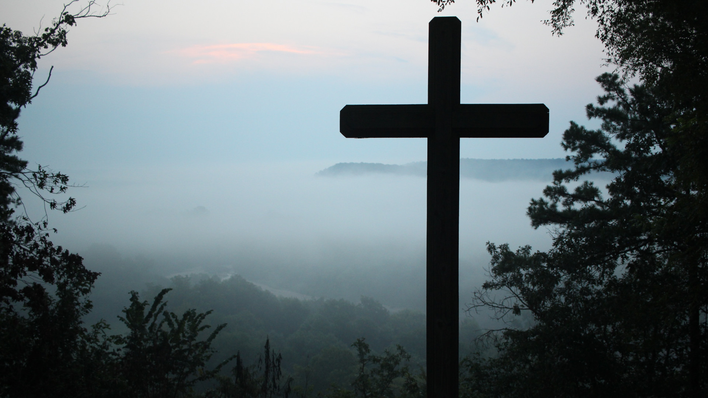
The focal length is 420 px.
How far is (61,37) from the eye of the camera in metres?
7.13

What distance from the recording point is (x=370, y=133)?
2.26 metres

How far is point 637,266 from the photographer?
845cm

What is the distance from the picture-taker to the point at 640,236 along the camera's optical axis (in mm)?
9266

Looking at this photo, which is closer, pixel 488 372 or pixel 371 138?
pixel 371 138

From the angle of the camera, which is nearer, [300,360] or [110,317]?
[300,360]

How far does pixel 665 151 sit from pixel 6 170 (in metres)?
12.5

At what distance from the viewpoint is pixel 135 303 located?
6035mm

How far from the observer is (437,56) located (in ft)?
6.83

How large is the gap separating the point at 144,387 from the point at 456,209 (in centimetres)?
478

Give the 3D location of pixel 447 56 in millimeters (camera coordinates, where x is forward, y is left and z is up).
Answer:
(2078, -463, 705)

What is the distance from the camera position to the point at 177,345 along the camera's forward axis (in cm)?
587

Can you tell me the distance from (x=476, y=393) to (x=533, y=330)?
199cm

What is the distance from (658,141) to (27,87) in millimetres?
12132

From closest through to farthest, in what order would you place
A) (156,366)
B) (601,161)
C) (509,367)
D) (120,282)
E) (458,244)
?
(458,244)
(156,366)
(509,367)
(601,161)
(120,282)

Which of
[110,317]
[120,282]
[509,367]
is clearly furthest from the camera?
[120,282]

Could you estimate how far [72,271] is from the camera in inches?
227

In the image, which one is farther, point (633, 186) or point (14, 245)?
point (633, 186)

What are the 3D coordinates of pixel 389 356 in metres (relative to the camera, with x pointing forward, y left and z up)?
(10.50, -0.88, -3.93)

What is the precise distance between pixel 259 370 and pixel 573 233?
7523mm

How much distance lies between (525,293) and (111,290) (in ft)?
250

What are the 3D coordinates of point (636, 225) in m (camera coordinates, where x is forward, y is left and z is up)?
(6.69, -4.49, -0.42)

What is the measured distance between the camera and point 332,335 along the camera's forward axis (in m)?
45.2
